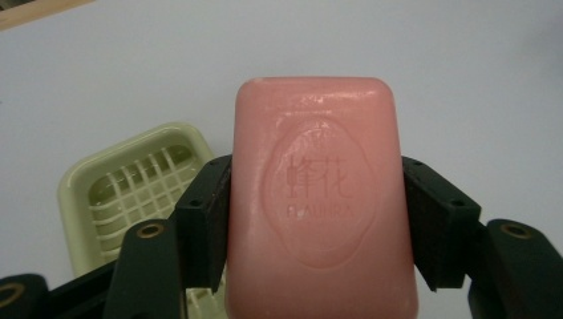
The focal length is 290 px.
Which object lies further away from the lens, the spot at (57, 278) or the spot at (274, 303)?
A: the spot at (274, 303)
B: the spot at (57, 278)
B
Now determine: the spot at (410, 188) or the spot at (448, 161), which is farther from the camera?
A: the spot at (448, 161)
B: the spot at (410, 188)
A
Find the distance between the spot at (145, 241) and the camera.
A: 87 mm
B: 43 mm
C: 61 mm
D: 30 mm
C
